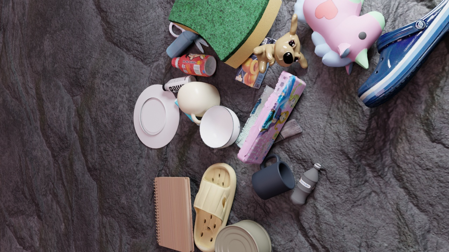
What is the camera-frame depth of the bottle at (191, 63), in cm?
92.8
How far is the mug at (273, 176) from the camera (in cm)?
78.3
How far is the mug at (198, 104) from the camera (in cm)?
89.0
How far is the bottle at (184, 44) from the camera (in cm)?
94.6
